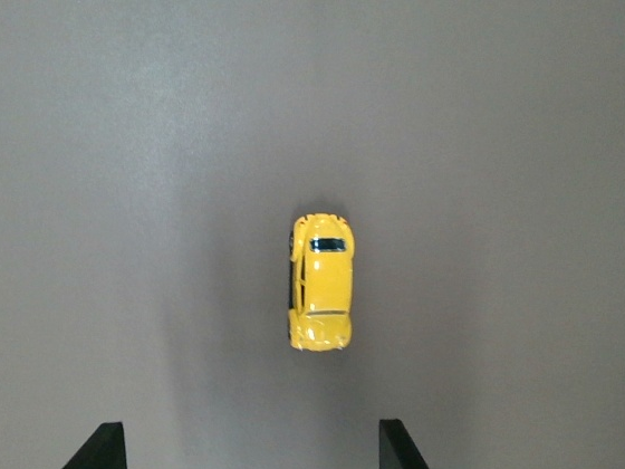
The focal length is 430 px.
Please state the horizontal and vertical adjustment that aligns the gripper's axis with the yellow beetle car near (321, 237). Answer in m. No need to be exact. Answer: Right: 0.04 metres; up: 0.07 metres
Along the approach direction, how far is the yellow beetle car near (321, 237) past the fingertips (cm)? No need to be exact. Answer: About 16 centimetres
